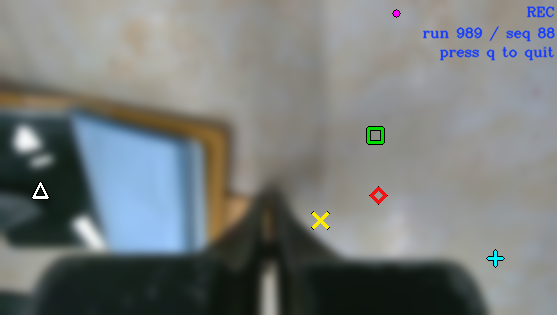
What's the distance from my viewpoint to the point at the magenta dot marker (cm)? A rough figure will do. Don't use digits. Ten centimetres
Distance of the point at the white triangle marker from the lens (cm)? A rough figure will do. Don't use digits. Fifteen centimetres
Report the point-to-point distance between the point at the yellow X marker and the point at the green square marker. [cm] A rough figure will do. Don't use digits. Six centimetres
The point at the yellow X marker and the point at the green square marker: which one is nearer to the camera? The point at the green square marker
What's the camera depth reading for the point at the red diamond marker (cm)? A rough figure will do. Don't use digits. Fourteen centimetres
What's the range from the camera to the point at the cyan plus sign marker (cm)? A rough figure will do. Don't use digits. Fifteen centimetres
